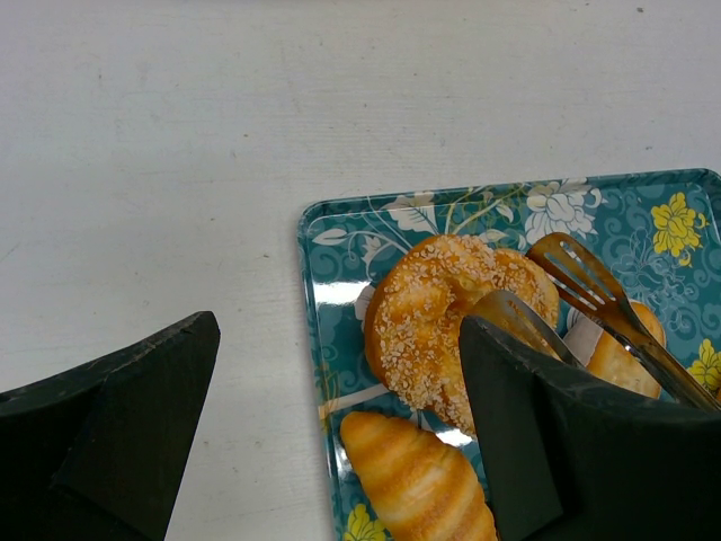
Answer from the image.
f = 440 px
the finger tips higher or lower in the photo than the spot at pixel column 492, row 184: lower
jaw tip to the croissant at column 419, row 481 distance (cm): 16.6
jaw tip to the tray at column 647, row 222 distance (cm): 35.1
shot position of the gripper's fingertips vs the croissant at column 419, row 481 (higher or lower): higher
